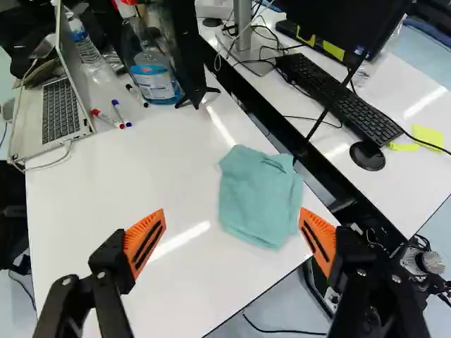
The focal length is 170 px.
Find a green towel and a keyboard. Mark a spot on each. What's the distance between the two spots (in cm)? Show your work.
Green towel: pixel (261, 189), depth ~ 36.3 cm
Keyboard: pixel (367, 121), depth ~ 45.7 cm
Difference across the image ~ 35.7 cm
Depth difference = 45.7 - 36.3 = 9.4 cm
Straight-line distance = sqrt(difference across the image**2 + depth difference**2) = sqrt(35.7**2 + 9.4**2) = 36.9 cm
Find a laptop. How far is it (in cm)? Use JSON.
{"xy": [53, 121], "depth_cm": 47.3}
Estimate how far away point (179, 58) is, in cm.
36.3
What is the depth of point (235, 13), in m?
0.536
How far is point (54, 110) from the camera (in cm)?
49.2
